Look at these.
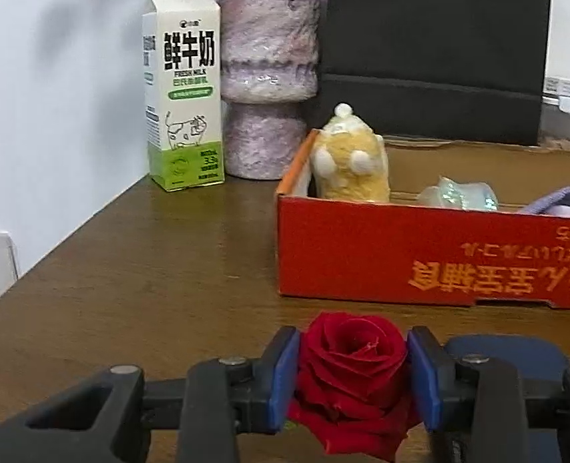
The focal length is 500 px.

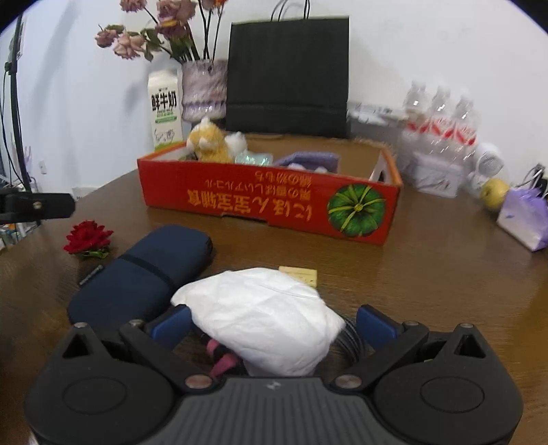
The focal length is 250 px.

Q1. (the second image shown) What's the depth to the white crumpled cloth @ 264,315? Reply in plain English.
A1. The distance from the camera to the white crumpled cloth @ 264,315 comes out to 11.7 cm.

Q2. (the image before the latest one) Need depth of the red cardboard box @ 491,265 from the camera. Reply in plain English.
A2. Along the camera's viewing axis, the red cardboard box @ 491,265 is 29.7 cm out.

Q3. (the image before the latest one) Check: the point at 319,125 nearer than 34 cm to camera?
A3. No.

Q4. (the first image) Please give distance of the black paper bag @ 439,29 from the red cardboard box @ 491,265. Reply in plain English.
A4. distance from the black paper bag @ 439,29 to the red cardboard box @ 491,265 is roughly 31.1 cm

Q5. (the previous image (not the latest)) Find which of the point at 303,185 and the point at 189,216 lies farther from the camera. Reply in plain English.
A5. Comparing the point at 303,185 with the point at 189,216, the object at greater depth is the point at 189,216.

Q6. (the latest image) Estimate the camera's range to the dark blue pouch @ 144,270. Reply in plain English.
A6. From where the picture was taken, the dark blue pouch @ 144,270 is about 17.3 cm away.

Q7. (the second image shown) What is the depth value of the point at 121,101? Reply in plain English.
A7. The point at 121,101 appears at a camera distance of 64.4 cm.

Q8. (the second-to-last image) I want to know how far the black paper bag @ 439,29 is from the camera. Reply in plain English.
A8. The z-distance from the camera to the black paper bag @ 439,29 is 49.0 cm.

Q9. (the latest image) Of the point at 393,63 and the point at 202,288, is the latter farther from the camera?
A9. No.

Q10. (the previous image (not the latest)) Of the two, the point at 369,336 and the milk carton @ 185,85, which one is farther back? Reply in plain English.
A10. Measured from the camera, the farther of the point at 369,336 and the milk carton @ 185,85 is the milk carton @ 185,85.

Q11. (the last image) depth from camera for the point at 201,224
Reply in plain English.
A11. The point at 201,224 has a depth from the camera of 28.9 cm.

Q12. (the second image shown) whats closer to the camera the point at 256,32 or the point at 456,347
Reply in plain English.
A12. Of the two, the point at 256,32 and the point at 456,347, the one nearest the camera is the point at 456,347.

